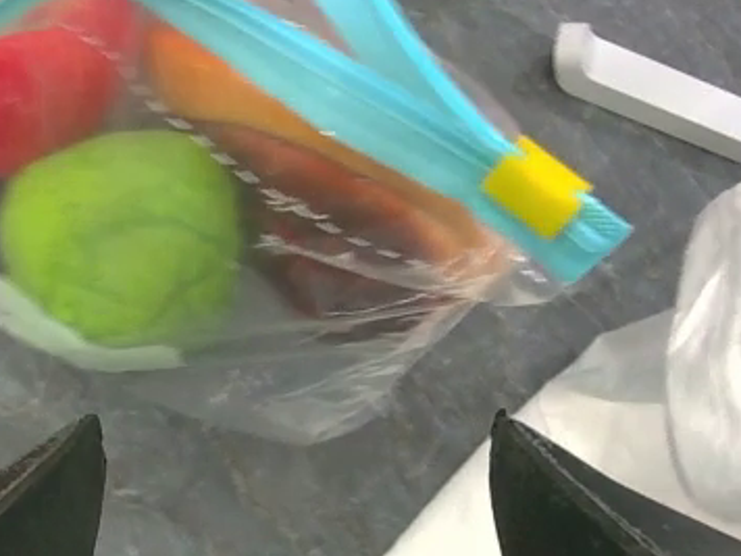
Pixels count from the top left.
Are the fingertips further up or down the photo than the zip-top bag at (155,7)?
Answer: Down
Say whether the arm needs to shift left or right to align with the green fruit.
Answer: Left
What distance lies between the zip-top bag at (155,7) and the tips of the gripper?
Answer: 8.0 centimeters
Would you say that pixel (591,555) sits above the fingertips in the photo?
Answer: No
